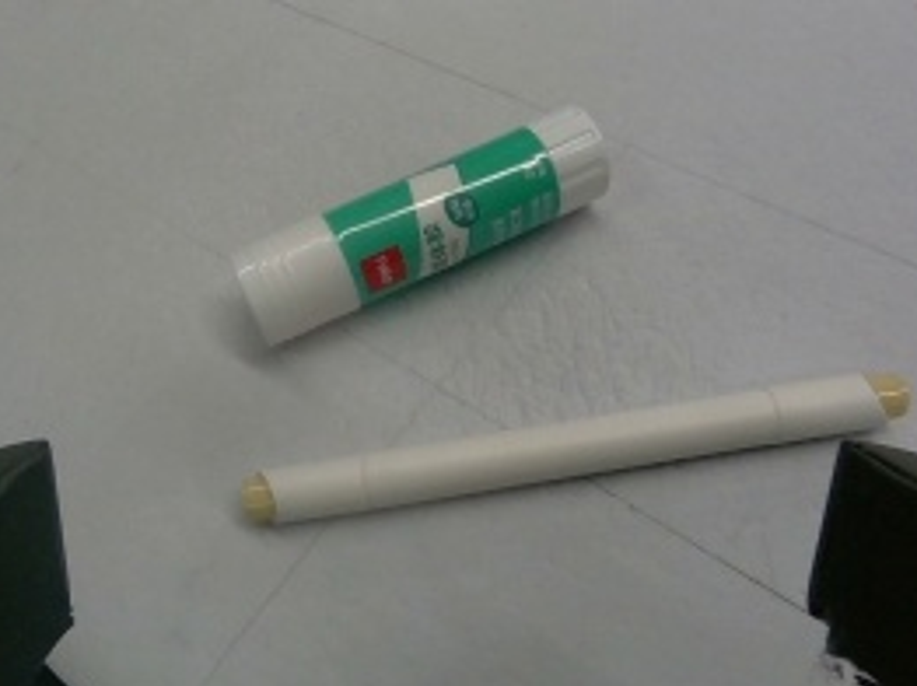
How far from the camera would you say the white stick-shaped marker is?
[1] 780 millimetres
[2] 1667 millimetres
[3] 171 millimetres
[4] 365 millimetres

[3] 171 millimetres

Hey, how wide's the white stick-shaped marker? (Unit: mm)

13 millimetres

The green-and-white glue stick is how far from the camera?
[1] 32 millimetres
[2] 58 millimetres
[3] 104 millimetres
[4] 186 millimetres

[4] 186 millimetres

